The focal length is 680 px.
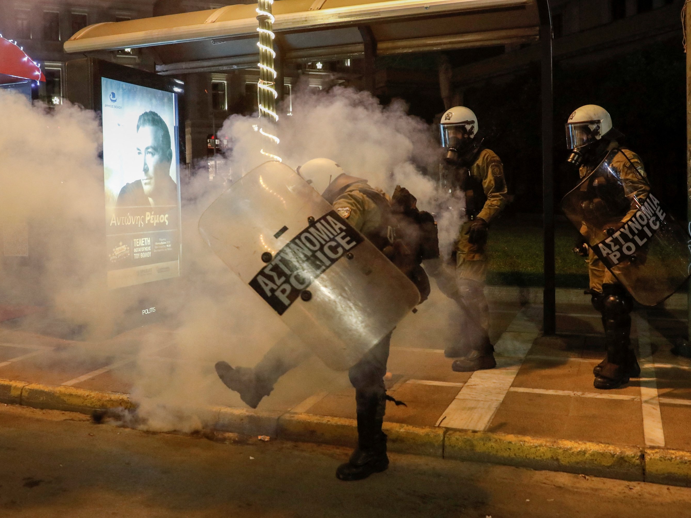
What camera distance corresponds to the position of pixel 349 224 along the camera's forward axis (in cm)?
331

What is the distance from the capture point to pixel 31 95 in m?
8.00

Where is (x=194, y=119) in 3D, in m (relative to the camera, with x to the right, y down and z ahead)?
(-8.13, -7.52, 36.32)

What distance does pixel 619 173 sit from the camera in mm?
4556

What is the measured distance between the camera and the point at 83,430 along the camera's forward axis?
4376 mm

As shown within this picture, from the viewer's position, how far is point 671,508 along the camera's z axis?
3.21 metres

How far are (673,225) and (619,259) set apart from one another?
537 mm

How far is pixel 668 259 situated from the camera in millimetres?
4584

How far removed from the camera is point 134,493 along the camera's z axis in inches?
132

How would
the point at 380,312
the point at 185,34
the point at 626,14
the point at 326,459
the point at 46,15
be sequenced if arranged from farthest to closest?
the point at 46,15 → the point at 626,14 → the point at 185,34 → the point at 326,459 → the point at 380,312

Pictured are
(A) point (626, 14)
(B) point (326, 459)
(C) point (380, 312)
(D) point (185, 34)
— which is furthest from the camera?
(A) point (626, 14)

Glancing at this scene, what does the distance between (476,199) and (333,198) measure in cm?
214

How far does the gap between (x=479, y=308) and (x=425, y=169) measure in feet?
5.48

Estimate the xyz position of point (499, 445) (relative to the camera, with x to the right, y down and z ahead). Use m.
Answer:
(0.86, 1.04, 3.79)

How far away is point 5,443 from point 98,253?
2775 mm

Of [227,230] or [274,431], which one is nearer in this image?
[227,230]

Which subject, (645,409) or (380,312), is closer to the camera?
(380,312)

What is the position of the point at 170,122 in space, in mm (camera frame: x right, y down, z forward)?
(-1896, -1474, 7288)

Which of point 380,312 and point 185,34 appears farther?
point 185,34

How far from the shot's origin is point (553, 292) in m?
6.24

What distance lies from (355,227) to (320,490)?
4.41 ft

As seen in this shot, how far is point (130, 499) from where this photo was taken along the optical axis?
10.8ft

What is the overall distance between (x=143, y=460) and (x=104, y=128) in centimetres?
359
